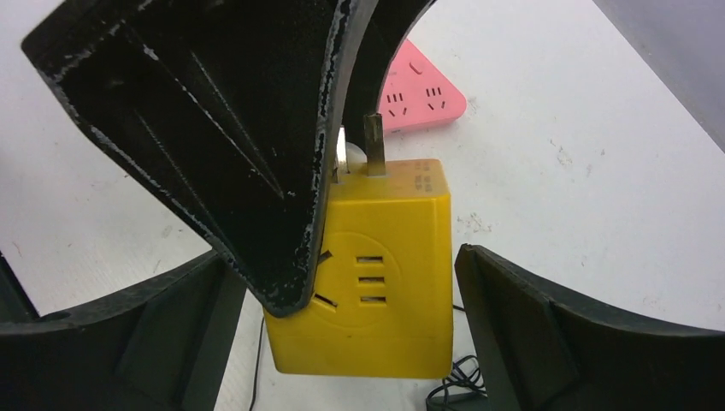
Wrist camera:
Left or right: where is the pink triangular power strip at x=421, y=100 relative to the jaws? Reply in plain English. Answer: From the hand's current position, the pink triangular power strip at x=421, y=100 is to the right.
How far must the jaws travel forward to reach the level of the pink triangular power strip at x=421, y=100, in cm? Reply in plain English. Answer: Along the tool axis, the pink triangular power strip at x=421, y=100 sits beyond the tool tip by 22.9 centimeters.
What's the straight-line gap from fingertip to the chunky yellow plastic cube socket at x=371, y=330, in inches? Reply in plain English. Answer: The Euclidean distance from the gripper fingertips to the chunky yellow plastic cube socket at x=371, y=330 is 1.8 inches.
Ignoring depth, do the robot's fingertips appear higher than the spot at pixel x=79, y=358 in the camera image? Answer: Yes.
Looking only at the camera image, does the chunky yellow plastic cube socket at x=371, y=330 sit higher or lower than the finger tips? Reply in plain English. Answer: The chunky yellow plastic cube socket at x=371, y=330 is lower in the camera image.
